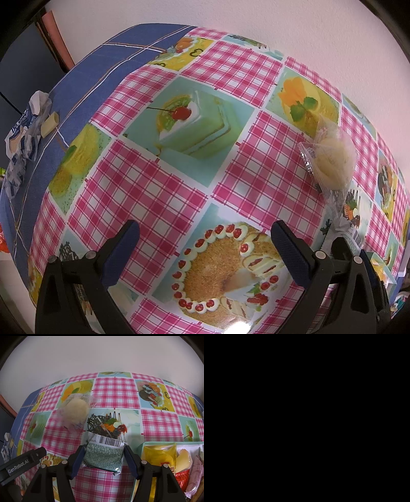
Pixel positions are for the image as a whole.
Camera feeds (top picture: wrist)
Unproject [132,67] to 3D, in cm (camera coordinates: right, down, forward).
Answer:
(-12.0, -18.3, 19.7)

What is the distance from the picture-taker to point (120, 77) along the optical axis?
0.19 metres

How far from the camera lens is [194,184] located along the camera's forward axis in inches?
5.78

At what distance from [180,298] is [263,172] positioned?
149 millimetres

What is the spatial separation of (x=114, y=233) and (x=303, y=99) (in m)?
0.29

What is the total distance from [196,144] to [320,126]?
0.499 feet

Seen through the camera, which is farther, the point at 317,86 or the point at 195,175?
the point at 317,86

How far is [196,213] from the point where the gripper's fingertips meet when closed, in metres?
0.01

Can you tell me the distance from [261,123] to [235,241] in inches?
5.13

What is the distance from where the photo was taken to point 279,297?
0.377 ft

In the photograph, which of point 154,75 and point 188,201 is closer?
point 188,201

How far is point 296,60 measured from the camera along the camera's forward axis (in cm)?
19.7

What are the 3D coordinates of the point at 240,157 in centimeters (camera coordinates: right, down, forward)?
(3.6, -1.9, 15.5)

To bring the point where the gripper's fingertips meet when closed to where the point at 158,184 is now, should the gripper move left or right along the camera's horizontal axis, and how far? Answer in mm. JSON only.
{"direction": "left", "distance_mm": 44}

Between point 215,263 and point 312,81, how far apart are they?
0.30 metres

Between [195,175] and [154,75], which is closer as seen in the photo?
[195,175]

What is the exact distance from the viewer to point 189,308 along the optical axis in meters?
0.11

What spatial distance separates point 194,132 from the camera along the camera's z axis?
0.526 feet

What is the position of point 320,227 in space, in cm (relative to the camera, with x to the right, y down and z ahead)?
(13.0, 5.7, 13.5)

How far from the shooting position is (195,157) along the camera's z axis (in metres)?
0.15

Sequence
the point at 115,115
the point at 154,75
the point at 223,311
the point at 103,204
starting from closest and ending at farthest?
the point at 223,311 < the point at 103,204 < the point at 115,115 < the point at 154,75

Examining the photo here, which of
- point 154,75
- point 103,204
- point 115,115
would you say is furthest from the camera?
point 154,75

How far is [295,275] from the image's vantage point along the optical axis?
2.61 inches

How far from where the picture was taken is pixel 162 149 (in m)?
0.15

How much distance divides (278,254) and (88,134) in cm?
26.1

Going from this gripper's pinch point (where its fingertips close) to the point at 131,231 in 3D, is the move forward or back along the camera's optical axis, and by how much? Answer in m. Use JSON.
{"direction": "back", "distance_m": 0.038}

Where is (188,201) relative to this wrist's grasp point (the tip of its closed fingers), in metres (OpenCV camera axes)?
(-0.015, -0.012, 0.012)
